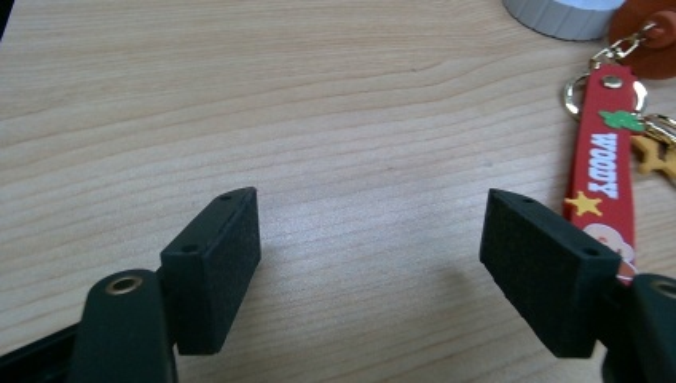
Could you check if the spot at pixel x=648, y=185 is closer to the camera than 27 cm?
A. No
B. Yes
B
